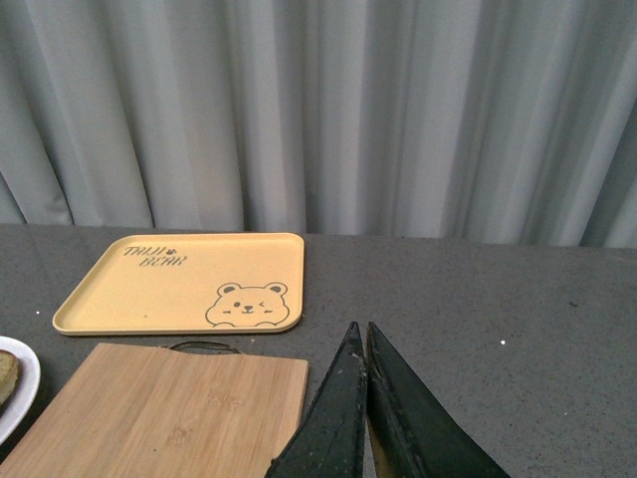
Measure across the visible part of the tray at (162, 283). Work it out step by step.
True size ≈ 31.6 cm
Edges: (78, 285), (302, 282)
Size in the image = sqrt((302 - 78)^2 + (285 - 282)^2) = 224 px
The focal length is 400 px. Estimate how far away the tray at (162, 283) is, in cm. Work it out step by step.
Depth = focal length * true size / size in the image = 400 * 31.6 / 224 = 56.4 cm
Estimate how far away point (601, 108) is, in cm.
56.7
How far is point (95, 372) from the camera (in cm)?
41.3
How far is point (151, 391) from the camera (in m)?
0.39
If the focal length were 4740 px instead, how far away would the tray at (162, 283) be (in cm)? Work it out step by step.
Depth = focal length * true size / size in the image = 4740 * 31.6 / 224 = 668.7 cm
